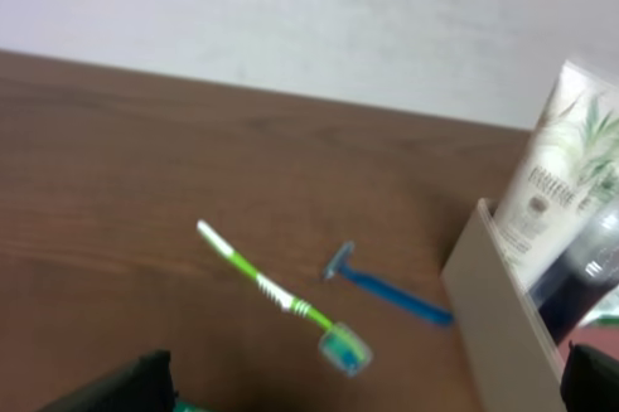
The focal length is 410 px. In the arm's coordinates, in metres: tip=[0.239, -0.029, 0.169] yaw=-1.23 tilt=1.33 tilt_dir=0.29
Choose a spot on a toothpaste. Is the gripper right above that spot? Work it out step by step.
Toothpaste: pixel (607, 127)
Spot straight below the gripper: below the image
Gap right in the image ≈ 0.145 m
Gap up in the image ≈ 0.166 m
Image right, in the arm's axes = (cos(yaw), sin(yaw)) = (cos(-1.23), sin(-1.23)) = (0.334, -0.942)
Image up, in the arm's axes = (-sin(yaw), cos(yaw)) = (0.942, 0.334)
Move = gap right × image right + gap up × image up = 0.145 × (0.334, -0.942) + 0.166 × (0.942, 0.334) = (0.205, -0.081) m
Goal = tip + move = (0.239, -0.029) + (0.205, -0.081) = (0.444, -0.110) m
Distance to move = √(0.205² + (-0.081)²) = 0.220 m
Lined up (within 0.02 m)? 0.220 ≥ 0.02, so no
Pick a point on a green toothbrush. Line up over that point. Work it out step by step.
Green toothbrush: pixel (344, 348)
Spot straight below the gripper: below the image
Gap right in the image ≈ 0.028 m
Gap up in the image ≈ 0.116 m
Image right, in the arm's axes = (cos(yaw), sin(yaw)) = (cos(-1.23), sin(-1.23)) = (0.334, -0.942)
Image up, in the arm's axes = (-sin(yaw), cos(yaw)) = (0.942, 0.334)
Move = gap right × image right + gap up × image up = 0.028 × (0.334, -0.942) + 0.116 × (0.942, 0.334) = (0.119, 0.012) m
Goal = tip + move = (0.239, -0.029) + (0.119, 0.012) = (0.358, -0.017) m
Distance to move = √(0.119² + 0.012²) = 0.120 m
Already lined up (within 0.02 m)? 0.120 ≥ 0.02, so no
